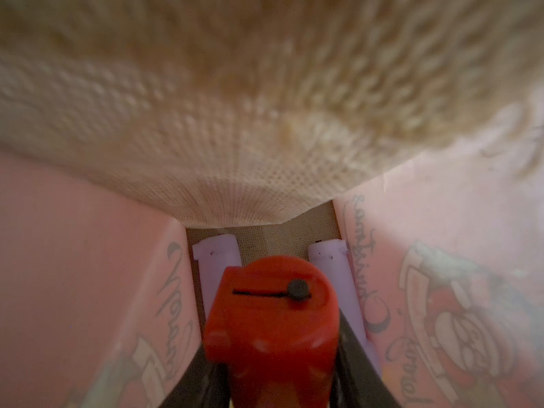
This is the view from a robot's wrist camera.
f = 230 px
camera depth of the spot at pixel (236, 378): 6.6 centimeters.
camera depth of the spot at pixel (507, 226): 11.6 centimeters.
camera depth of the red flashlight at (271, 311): 6.5 centimeters.
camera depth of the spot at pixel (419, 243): 16.6 centimeters.
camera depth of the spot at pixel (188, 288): 17.8 centimeters.
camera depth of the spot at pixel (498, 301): 12.7 centimeters.
